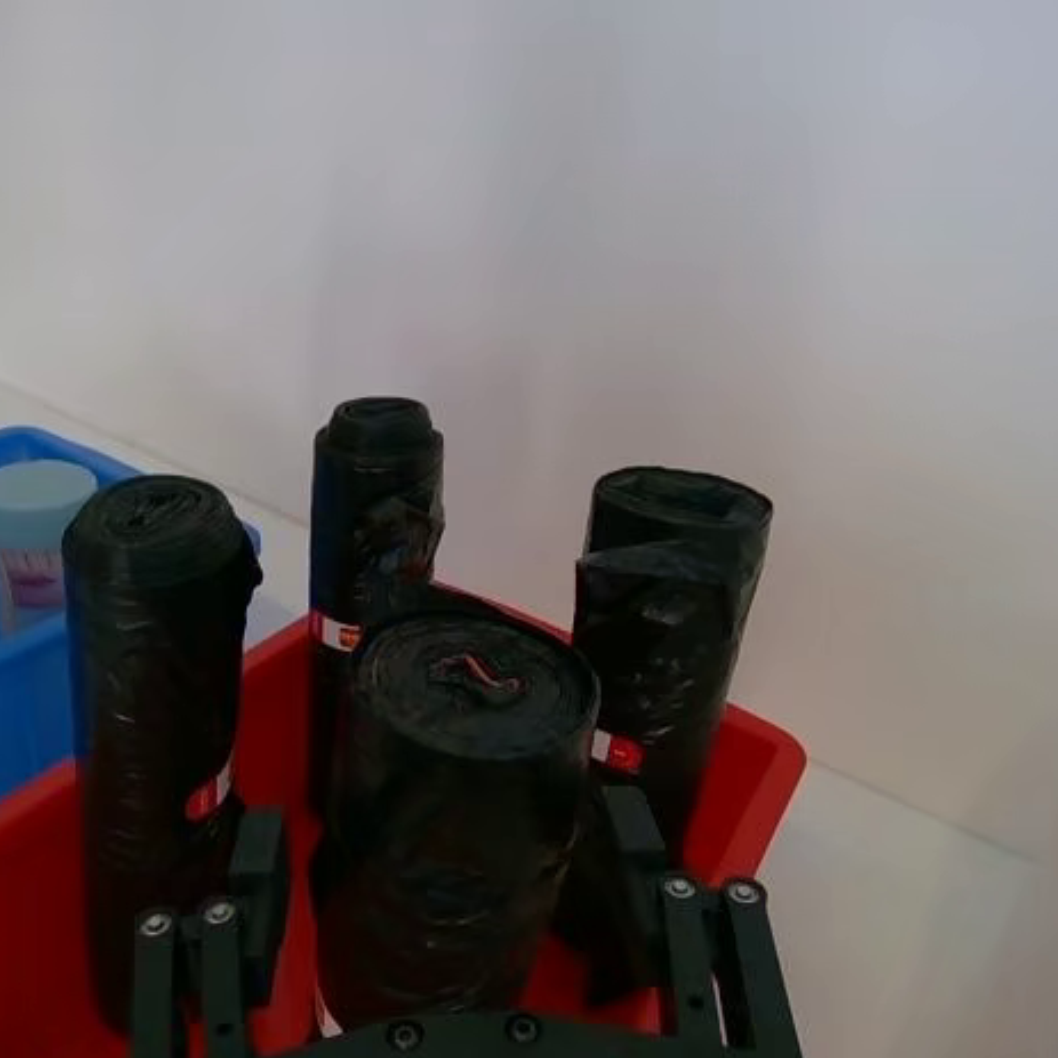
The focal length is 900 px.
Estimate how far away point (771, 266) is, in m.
0.34
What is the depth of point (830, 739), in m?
0.40
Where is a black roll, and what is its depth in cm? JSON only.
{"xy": [465, 764], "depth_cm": 14.5}
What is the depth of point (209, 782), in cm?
22.2
